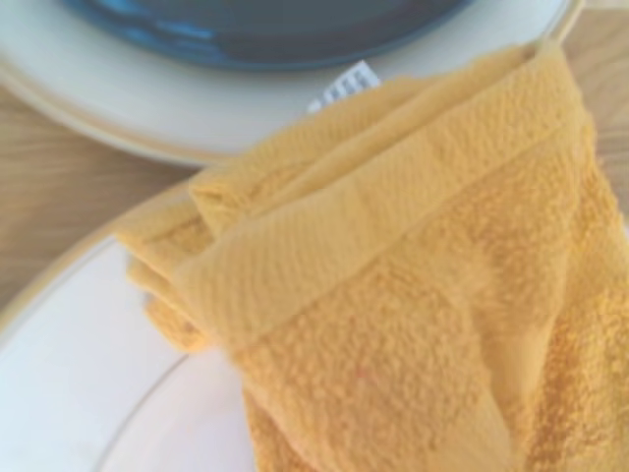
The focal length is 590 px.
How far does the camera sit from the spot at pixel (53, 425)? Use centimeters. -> 16.7 cm
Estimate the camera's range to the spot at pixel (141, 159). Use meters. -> 0.199 m
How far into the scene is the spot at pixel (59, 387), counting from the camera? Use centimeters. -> 16.9 cm
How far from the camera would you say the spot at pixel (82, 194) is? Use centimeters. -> 19.4 cm
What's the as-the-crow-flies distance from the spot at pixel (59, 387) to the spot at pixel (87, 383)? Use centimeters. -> 0.8 cm
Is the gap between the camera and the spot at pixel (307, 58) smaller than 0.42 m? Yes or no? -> Yes
